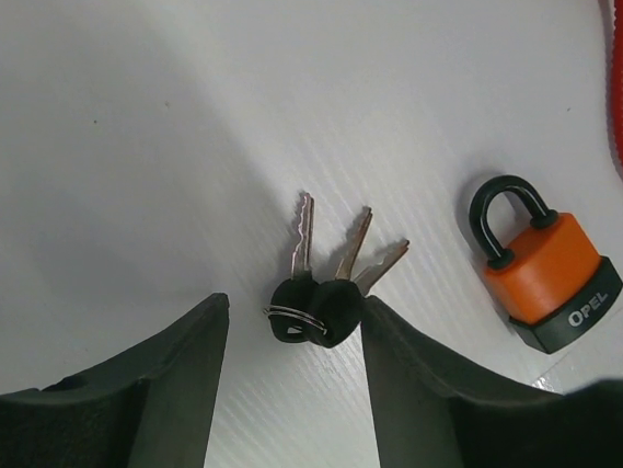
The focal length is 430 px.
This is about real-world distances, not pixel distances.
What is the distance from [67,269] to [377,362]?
4.04 inches

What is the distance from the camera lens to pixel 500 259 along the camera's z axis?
0.170 m

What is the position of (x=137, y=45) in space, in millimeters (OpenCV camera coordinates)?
(-55, -59, 134)

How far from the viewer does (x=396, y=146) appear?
164mm

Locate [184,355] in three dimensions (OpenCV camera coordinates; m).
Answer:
(-0.028, 0.027, 0.093)

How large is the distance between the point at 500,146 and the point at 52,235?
0.559 ft

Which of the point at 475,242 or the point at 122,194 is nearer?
the point at 122,194

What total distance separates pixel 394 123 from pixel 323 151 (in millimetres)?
30

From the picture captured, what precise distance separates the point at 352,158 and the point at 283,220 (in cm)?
3.5

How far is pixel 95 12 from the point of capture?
0.130 metres

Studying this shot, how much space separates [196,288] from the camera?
0.149 m

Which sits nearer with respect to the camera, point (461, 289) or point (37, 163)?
point (37, 163)

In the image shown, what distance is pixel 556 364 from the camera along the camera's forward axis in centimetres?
20.2

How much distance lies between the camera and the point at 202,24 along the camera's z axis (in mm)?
139

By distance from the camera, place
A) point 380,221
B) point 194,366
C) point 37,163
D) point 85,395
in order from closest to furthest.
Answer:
point 85,395
point 194,366
point 37,163
point 380,221

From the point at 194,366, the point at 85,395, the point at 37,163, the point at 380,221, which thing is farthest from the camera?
the point at 380,221

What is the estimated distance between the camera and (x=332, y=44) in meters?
0.152

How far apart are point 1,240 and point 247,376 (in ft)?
0.308

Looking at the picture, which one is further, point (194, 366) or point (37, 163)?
point (37, 163)

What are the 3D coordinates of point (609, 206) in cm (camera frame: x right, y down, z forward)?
(13.7, -1.3, 19.8)

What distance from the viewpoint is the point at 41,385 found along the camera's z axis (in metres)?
0.138

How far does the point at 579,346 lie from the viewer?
0.204 meters

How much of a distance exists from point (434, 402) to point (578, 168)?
0.165 metres
